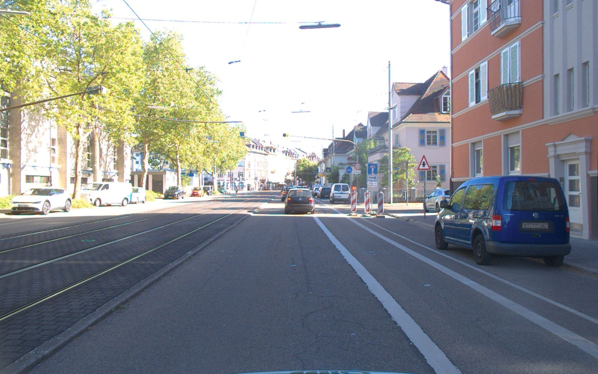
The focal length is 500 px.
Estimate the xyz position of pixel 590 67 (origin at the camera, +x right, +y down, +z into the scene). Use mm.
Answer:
(8005, -3088, 14015)

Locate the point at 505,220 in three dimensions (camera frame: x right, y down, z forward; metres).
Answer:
(3.86, 0.66, 9.66)

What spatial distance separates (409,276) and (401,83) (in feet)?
147

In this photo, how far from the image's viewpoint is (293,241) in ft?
46.9

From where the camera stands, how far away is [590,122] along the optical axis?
14.1 m

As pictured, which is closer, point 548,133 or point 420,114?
point 548,133

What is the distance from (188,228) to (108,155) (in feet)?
142

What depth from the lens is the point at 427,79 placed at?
174 ft

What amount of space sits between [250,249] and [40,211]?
21.8 meters

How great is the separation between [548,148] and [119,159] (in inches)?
2044

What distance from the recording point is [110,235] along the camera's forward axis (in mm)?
14505

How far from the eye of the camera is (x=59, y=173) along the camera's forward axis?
144ft

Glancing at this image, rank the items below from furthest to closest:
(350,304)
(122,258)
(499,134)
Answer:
(499,134)
(122,258)
(350,304)

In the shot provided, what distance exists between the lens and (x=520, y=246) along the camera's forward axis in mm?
9865

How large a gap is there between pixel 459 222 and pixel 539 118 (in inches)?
279

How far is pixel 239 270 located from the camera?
30.3ft

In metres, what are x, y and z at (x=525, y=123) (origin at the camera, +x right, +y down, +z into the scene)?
(7.91, -2.06, 17.96)

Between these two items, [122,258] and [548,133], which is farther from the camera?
[548,133]

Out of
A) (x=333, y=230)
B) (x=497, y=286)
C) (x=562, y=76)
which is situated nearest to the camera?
(x=497, y=286)

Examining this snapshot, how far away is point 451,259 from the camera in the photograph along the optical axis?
1098 centimetres

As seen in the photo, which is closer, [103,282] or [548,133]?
[103,282]

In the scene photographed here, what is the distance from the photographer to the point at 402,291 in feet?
24.7

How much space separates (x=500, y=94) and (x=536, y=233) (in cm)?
1010
